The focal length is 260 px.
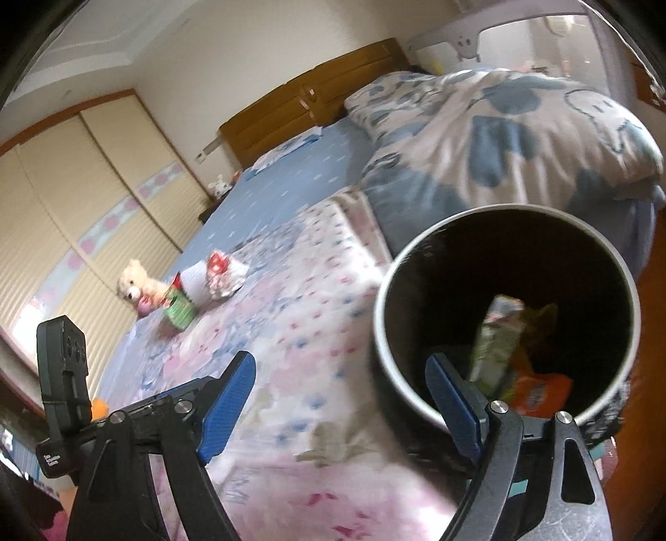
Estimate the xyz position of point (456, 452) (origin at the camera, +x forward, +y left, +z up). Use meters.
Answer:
(0.105, -0.063, -0.089)

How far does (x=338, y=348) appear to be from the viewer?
0.203 m

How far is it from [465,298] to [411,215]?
0.122 m

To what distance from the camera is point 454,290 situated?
0.759ft

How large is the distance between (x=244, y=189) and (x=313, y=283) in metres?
1.538

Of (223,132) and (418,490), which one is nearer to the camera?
(418,490)

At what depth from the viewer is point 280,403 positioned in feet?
0.621

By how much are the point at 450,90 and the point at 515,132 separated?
1.641 feet

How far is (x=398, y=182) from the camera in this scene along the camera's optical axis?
1.072ft

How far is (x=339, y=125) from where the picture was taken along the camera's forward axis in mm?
1677

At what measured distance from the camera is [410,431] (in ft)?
0.397

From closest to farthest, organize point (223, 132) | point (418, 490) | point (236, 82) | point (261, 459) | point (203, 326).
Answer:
point (418, 490), point (261, 459), point (203, 326), point (236, 82), point (223, 132)

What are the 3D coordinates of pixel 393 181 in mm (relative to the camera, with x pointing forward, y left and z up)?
(334, -78, 145)

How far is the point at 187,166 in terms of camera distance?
2164 millimetres

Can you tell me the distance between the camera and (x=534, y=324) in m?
0.214

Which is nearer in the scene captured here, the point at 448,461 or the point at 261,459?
the point at 448,461

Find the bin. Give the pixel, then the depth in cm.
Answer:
[444, 291], 23.1 cm

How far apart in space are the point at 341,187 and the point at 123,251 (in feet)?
5.624
